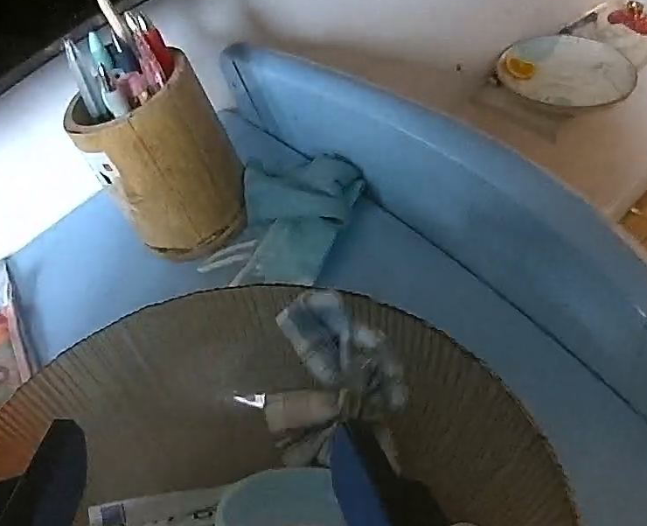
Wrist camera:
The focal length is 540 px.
Q: Check whether the camera can see a teal cloth. (yes/no)
A: Yes
Q: Find the bamboo pen cup. Give the pixel, then the depth in mm. Write 'skip' for anything that's not in the picture.
A: (164, 163), 324 millimeters
Q: How far into the scene is the blue-white cloth, counting from the camera? Tell me briefly. Write 'skip' for anything that's not in the picture.
A: That's 225 millimeters.
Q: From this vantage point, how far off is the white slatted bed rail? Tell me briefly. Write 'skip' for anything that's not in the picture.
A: skip
